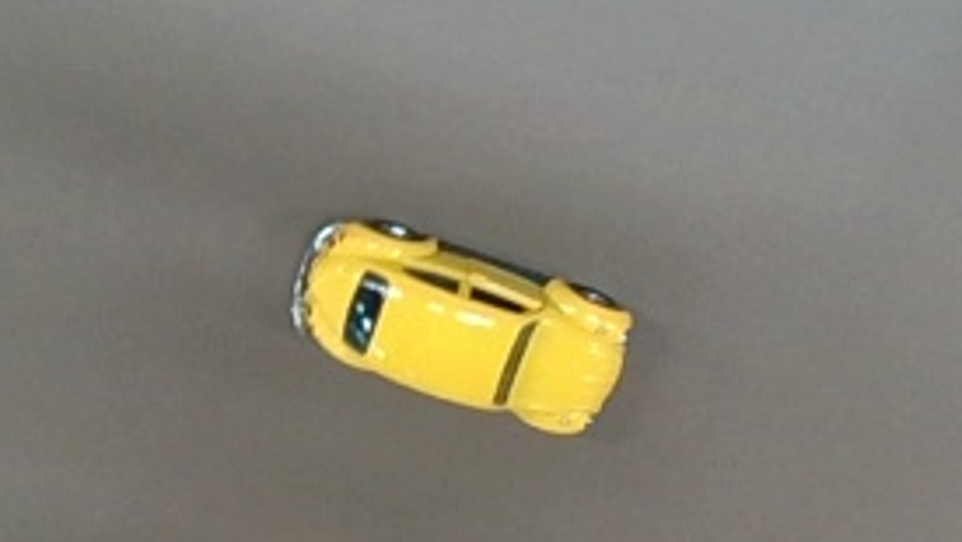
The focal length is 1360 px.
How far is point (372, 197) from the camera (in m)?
0.445
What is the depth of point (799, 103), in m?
0.430
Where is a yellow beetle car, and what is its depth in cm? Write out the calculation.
Position in the image: (460, 326)
Edge pixels: (299, 270), (617, 378)
Span in the image = √((617 - 299)² + (378 - 270)²) = 336 px
Actual span ≈ 10.8 cm
Depth = focal length · actual span / span in the image = 1360 · 10.8 / 336 = 43.7 cm
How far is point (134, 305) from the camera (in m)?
0.459
